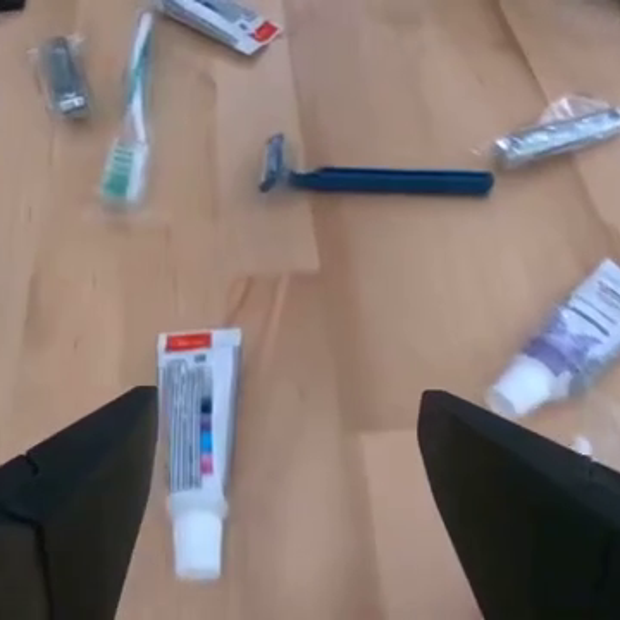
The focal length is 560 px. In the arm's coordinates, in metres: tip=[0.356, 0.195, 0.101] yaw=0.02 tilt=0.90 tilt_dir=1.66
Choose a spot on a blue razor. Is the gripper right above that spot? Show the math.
Blue razor: pixel (326, 179)
Spot straight below the gripper: (300, 518)
Gap right in the picture ≈ 0.020 m
Gap up in the picture ≈ 0.160 m
Picture right, in the arm's axes = (cos(yaw), sin(yaw)) = (cos(0.02), sin(0.02)) = (1.000, 0.020)
Picture up, in the arm's axes = (-sin(yaw), cos(yaw)) = (-0.020, 1.000)
Move = gap right × picture right + gap up × picture up = 0.020 × (1.000, 0.020) + 0.160 × (-0.020, 1.000) = (0.017, 0.160) m
Goal = tip + move = (0.356, 0.195) + (0.017, 0.160) = (0.373, 0.355) m
Length of the move = √(0.017² + 0.160²) = 0.161 m
Lined up (within 0.02 m)? 0.161 ≥ 0.02, so no
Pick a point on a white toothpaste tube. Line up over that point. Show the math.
White toothpaste tube: pixel (200, 353)
Spot straight below the gripper: (300, 518)
Gap right in the picture ≈ -0.039 m
Gap up in the picture ≈ 0.065 m
Picture right, in the arm's axes = (cos(yaw), sin(yaw)) = (cos(0.02), sin(0.02)) = (1.000, 0.020)
Picture up, in the arm's axes = (-sin(yaw), cos(yaw)) = (-0.020, 1.000)
Move = gap right × picture right + gap up × picture up = -0.039 × (1.000, 0.020) + 0.065 × (-0.020, 1.000) = (-0.040, 0.064) m
Goal = tip + move = (0.356, 0.195) + (-0.040, 0.064) = (0.316, 0.259) m
Length of the move = √((-0.040)² + 0.064²) = 0.075 m
Already lined up (within 0.02 m)? 0.075 ≥ 0.02, so no
